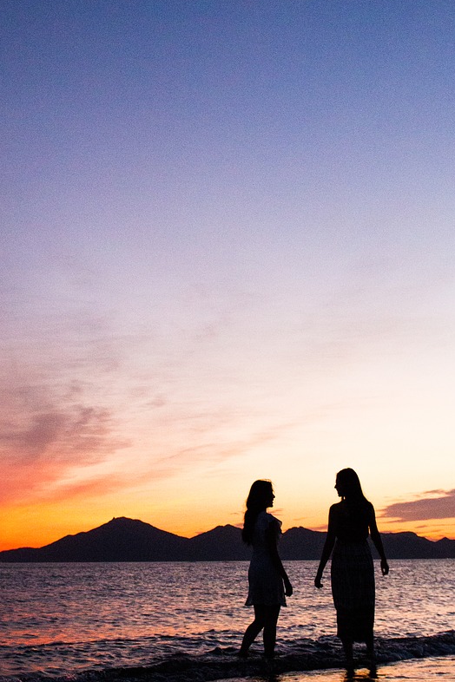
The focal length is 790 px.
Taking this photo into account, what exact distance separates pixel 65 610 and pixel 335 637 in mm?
15352

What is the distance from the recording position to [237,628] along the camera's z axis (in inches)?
709

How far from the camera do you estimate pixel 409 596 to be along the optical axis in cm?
3435

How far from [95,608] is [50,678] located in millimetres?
20176

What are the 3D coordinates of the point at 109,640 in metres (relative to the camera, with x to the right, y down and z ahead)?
(-2.30, 5.91, 15.10)

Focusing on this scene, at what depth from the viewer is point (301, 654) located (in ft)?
37.7

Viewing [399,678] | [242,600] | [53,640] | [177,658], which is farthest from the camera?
[242,600]

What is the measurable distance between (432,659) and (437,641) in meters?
1.84

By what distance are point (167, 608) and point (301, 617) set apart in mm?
8132

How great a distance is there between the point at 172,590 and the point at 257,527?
4036 cm

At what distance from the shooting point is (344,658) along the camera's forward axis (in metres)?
11.8

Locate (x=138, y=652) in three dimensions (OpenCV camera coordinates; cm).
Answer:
(-146, 514, 1265)

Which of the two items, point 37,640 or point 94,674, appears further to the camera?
point 37,640

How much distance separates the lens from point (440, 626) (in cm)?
1781

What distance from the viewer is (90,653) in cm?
1284

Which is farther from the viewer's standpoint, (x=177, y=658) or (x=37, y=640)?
(x=37, y=640)

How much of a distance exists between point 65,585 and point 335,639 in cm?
5074

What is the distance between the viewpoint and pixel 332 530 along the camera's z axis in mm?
10231

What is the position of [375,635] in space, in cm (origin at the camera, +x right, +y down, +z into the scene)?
(281, 566, 1504)

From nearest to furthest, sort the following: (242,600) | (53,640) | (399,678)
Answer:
(399,678) < (53,640) < (242,600)

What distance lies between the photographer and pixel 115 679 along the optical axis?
31.2 feet

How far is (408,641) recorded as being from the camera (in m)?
13.5
